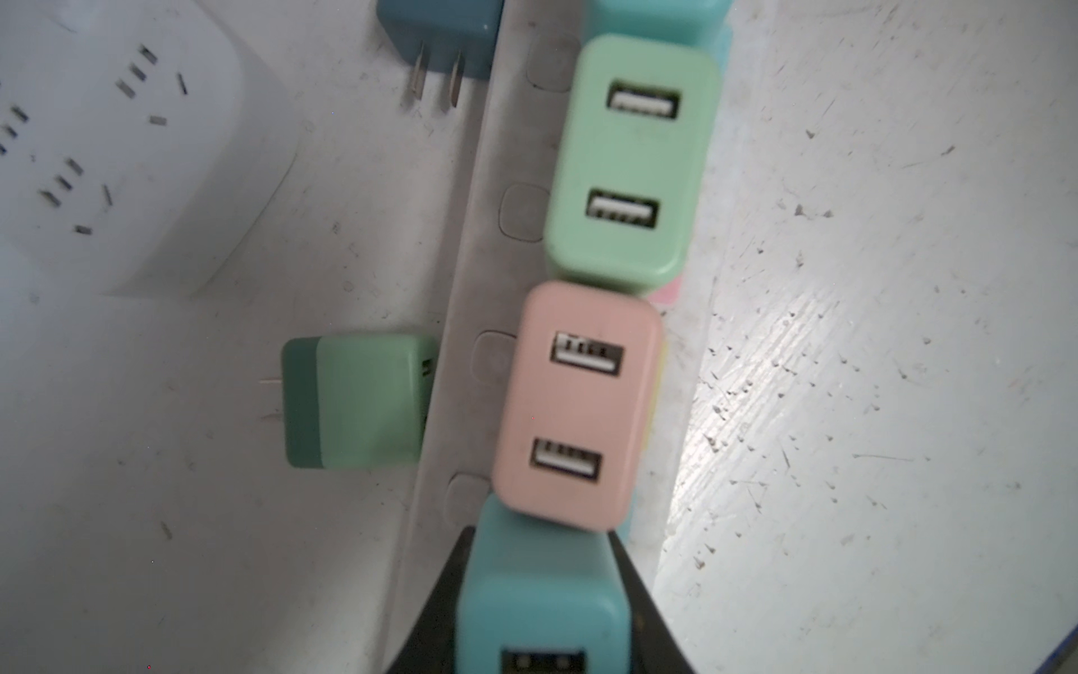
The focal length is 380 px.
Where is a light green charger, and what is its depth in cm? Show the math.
Pixel: (633, 160)
Opposite edges: (560, 150), (700, 178)
Size in the image = sqrt((700 - 560)^2 + (178 - 150)^2) = 143 px
Physical size ≈ 2.5 cm
Distance = focal length * physical size / size in the image = 380 * 2.5 / 143 = 6.6 cm
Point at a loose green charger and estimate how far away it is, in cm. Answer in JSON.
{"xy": [355, 402], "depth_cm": 12.2}
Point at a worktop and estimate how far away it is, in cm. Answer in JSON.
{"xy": [875, 350], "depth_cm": 13.5}
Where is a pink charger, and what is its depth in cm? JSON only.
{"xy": [577, 406], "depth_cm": 6.7}
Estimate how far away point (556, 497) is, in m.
0.07
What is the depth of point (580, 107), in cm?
6.6
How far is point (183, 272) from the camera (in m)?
0.14
